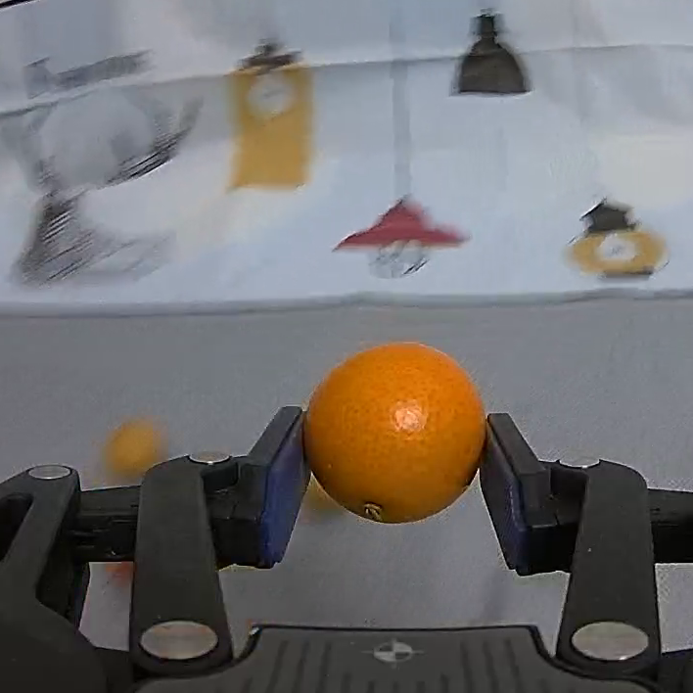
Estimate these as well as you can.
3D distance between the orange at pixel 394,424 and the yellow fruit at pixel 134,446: 24.8 cm
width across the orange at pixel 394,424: 3.2 cm
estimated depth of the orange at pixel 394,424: 12.3 cm
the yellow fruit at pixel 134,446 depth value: 32.7 cm
